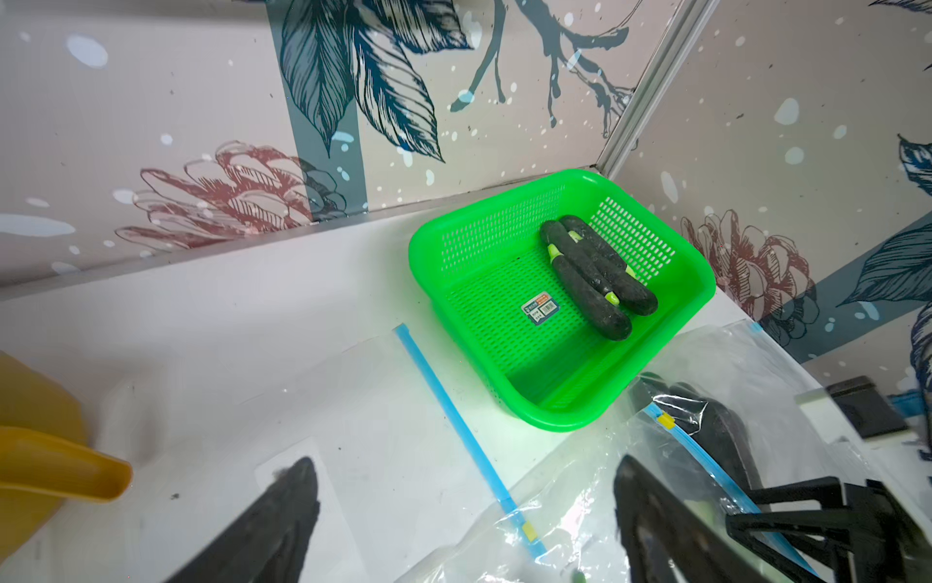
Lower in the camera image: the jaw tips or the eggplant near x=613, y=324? The jaw tips.
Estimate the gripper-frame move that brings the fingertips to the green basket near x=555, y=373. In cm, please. Right: 11.6cm, down: 19.3cm, forward: 26.1cm.
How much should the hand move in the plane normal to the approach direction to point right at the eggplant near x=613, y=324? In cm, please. Right: 19.9cm, down: 15.2cm.
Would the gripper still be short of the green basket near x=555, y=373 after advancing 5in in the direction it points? Yes.
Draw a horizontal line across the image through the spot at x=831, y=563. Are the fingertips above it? Yes.
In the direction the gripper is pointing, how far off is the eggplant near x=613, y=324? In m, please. 0.303m.
